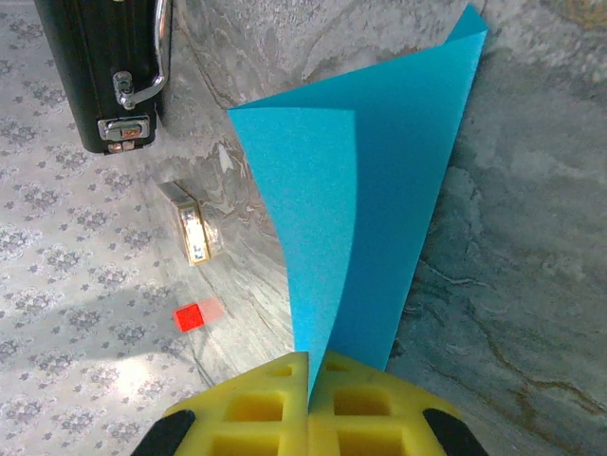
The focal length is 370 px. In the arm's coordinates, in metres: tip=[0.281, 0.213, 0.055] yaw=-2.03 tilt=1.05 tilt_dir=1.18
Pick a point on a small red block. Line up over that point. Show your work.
Small red block: pixel (188, 317)
Spot straight below the gripper: (426, 311)
Offset right in the picture ≈ -0.350 m
Offset up in the picture ≈ -0.264 m
Picture right, in the arm's axes = (cos(yaw), sin(yaw)) = (cos(-2.03), sin(-2.03)) = (-0.443, -0.896)
Picture up, in the arm's axes = (-sin(yaw), cos(yaw)) = (0.896, -0.443)
Move = offset right × picture right + offset up × picture up = -0.350 × (-0.443, -0.896) + (-0.264) × (0.896, -0.443) = (-0.081, 0.431) m
New position = tip + move = (0.281, 0.213) + (-0.081, 0.431) = (0.200, 0.644) m
Length of the move = √((-0.081)² + 0.431²) = 0.439 m
Lined up already (within 0.02 m)? 0.439 ≥ 0.02, so no
